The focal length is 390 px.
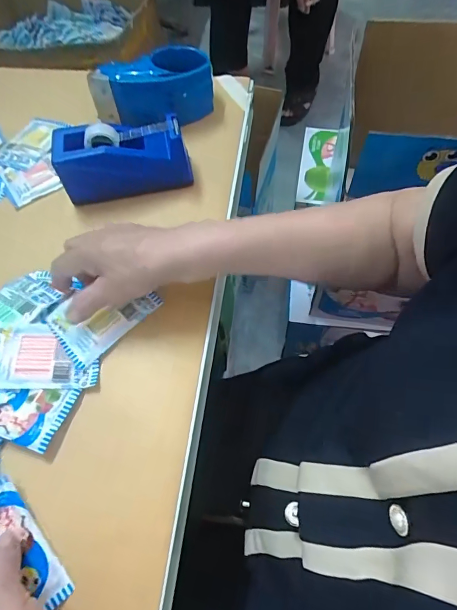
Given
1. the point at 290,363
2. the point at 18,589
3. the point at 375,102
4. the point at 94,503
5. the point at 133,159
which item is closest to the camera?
the point at 18,589

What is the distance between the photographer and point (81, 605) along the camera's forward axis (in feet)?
0.949

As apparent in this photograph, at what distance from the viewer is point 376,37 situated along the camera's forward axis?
1.728 ft

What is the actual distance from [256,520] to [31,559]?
0.671 feet

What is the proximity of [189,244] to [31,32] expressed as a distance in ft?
4.326

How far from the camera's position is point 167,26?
166.8 centimetres

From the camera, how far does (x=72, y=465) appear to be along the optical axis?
0.336m

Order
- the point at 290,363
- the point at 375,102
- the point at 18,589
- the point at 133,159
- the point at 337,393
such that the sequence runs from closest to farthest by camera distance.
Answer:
the point at 18,589
the point at 337,393
the point at 133,159
the point at 290,363
the point at 375,102

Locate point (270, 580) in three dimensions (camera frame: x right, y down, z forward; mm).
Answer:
(41, 270, 384)

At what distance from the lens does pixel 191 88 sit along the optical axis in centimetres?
50.7

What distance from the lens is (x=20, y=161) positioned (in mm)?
504

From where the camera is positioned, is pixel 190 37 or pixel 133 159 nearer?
pixel 133 159

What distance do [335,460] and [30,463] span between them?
254 millimetres

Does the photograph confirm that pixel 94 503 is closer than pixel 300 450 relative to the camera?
Yes

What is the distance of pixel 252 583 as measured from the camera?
1.317ft

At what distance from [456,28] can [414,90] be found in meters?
0.091

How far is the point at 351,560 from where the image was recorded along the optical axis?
26.9cm

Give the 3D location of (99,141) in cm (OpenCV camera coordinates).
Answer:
(-14.3, -18.0, 43.1)

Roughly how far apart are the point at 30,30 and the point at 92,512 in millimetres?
1452

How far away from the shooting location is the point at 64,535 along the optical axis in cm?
31.1

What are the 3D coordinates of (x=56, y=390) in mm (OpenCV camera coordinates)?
(-157, 78, 356)

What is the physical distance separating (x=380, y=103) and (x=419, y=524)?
620 mm

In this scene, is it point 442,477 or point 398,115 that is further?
point 398,115
